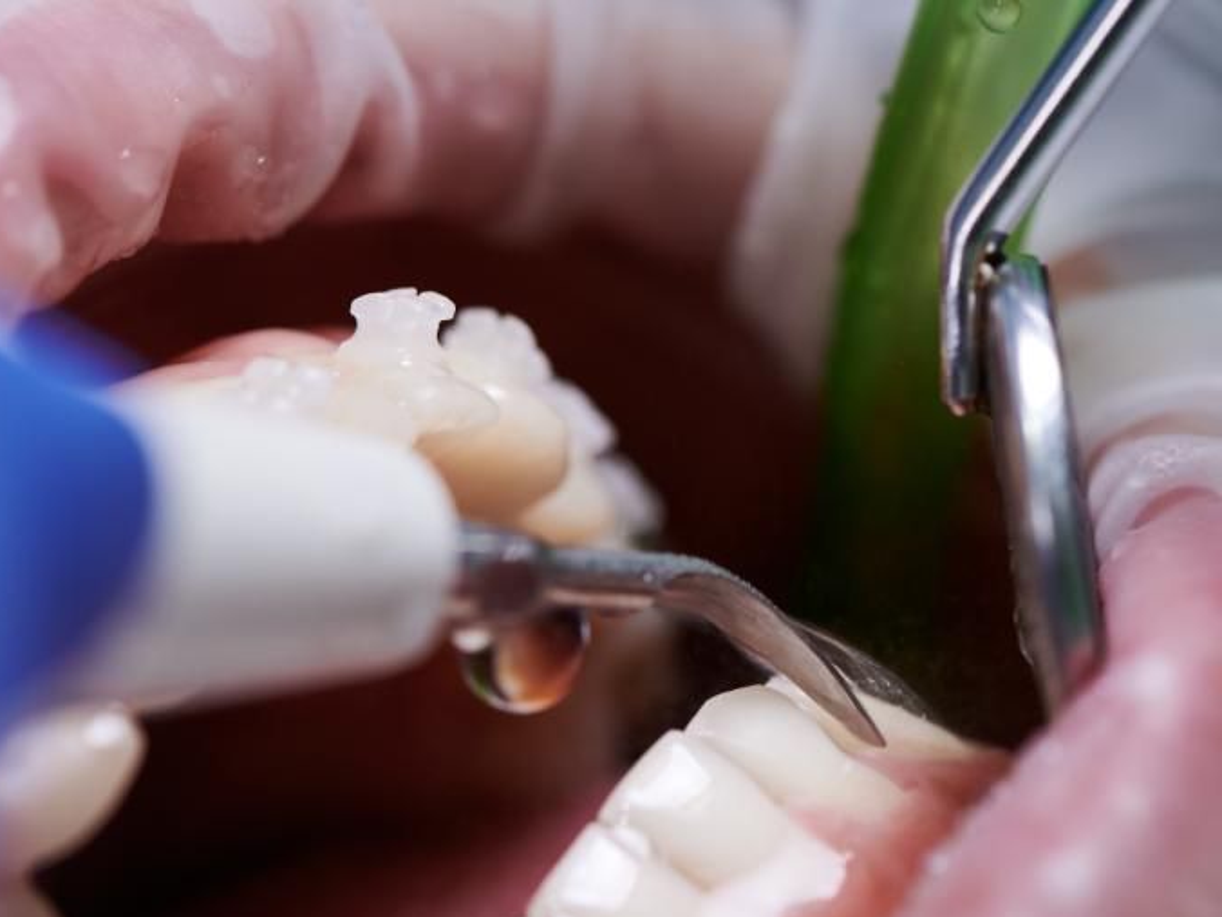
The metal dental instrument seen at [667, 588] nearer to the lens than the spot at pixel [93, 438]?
nope

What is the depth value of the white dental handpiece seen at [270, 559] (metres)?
0.098

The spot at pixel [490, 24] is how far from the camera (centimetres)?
16.2

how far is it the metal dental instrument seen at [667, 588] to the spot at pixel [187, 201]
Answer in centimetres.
3.8

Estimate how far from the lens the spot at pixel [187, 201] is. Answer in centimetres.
15.2

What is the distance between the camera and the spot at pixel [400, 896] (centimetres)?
17.4

